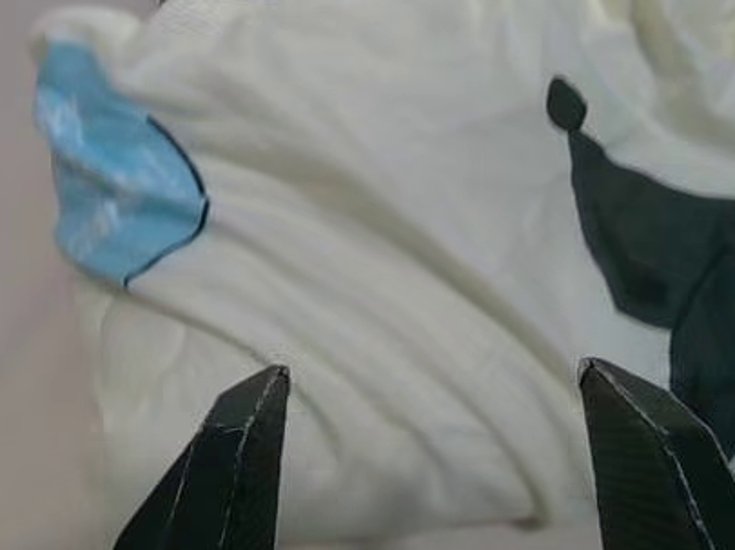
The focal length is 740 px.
how about the spot at pixel (490, 245), is it farther than 42 cm from the camera
Yes or no?

No.

Where along the depth axis is the spot at pixel (443, 367), counting from the camera? Answer in cm. Leave out the unit.

22.6

What's the depth of the spot at pixel (396, 88) in this frame? Answer in cm. Leave out the unit.

23.7

Give me the depth of the spot at pixel (538, 195). Answer in cm. Leave out the unit.

24.6

How far back from the lens is the spot at pixel (498, 193)? Answer in cm. Leave out the unit.

24.0

Report the depth value at the spot at pixel (661, 338). Answer in cm. Leave out the unit.

24.0

